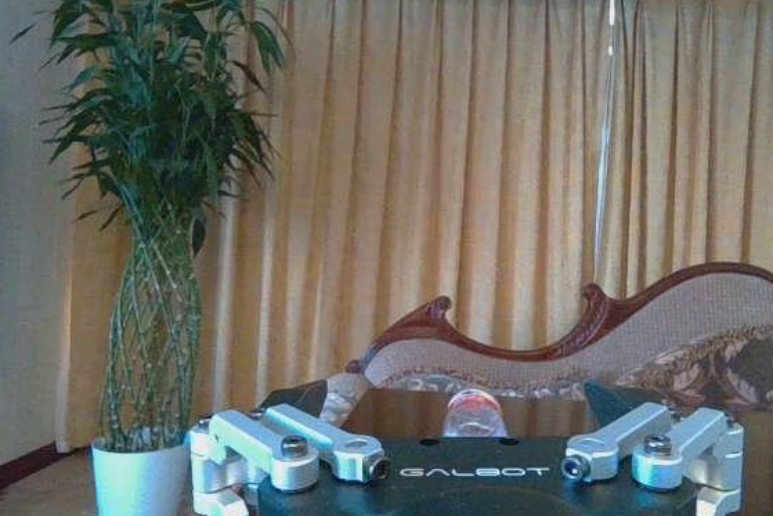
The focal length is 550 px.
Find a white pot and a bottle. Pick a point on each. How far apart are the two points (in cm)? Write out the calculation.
White pot: pixel (140, 486), depth ≈ 181.1 cm
Bottle: pixel (472, 412), depth ≈ 56.0 cm
Gap across the image ≈ 117.7 cm
Depth gap = 181.1 − 56.0 = 125.1 cm
Distance = √(gap across the image² + depth gap²) = √(117.7² + 125.1²) = 171.8 cm
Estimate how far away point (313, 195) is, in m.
2.58
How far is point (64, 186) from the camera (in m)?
2.45
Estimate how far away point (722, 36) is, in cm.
257.1
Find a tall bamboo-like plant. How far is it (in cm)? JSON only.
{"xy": [161, 122], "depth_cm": 181.0}
